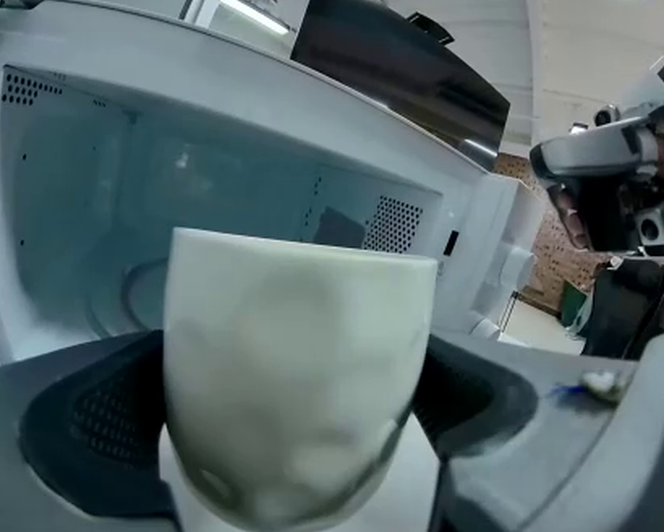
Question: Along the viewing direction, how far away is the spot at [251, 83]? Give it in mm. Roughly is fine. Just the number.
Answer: 81

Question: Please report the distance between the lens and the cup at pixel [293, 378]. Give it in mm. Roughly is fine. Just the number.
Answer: 68

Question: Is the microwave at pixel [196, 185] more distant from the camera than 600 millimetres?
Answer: No

